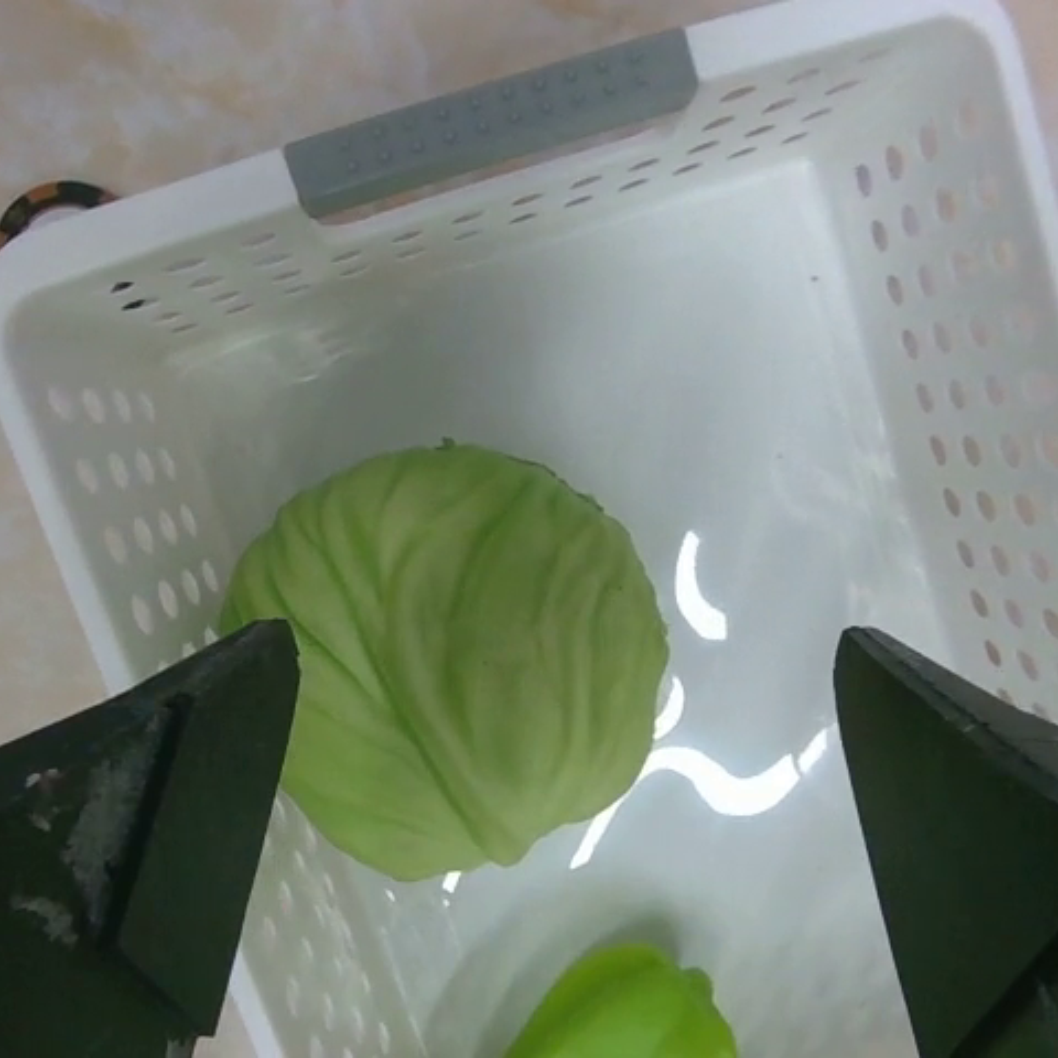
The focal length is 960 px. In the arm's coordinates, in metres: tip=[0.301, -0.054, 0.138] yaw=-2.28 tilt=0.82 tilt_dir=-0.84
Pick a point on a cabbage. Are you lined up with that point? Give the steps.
Cabbage: pixel (448, 574)
Going straight down, the gripper lands at: (530, 615)
Error right in the picture ≈ -0.016 m
Error up in the picture ≈ 0.008 m
Picture right, in the arm's axes = (cos(yaw), sin(yaw)) = (cos(-2.28), sin(-2.28)) = (-0.651, -0.759)
Picture up, in the arm's axes = (-sin(yaw), cos(yaw)) = (0.759, -0.651)
Move = error right × picture right + error up × picture up = -0.016 × (-0.651, -0.759) + 0.008 × (0.759, -0.651) = (0.016, 0.007) m
New position = tip + move = (0.301, -0.054) + (0.016, 0.007) = (0.317, -0.047) m
Distance to move = √(0.016² + 0.007²) = 0.017 m
Lined up (within 0.02 m)? 0.017 < 0.02, so yes
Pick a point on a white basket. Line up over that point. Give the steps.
White basket: pixel (739, 309)
Going straight down, the gripper lands at: (530, 615)
Error right in the picture ≈ 0.067 m
Error up in the picture ≈ 0.074 m
Picture right, in the arm's axes = (cos(yaw), sin(yaw)) = (cos(-2.28), sin(-2.28)) = (-0.651, -0.759)
Picture up, in the arm's axes = (-sin(yaw), cos(yaw)) = (0.759, -0.651)
Move = error right × picture right + error up × picture up = 0.067 × (-0.651, -0.759) + 0.074 × (0.759, -0.651) = (0.013, -0.099) m
New position = tip + move = (0.301, -0.054) + (0.013, -0.099) = (0.314, -0.153) m
Distance to move = √(0.013² + (-0.099)²) = 0.100 m
Lined up before the move (within 0.02 m)? 0.100 ≥ 0.02, so no
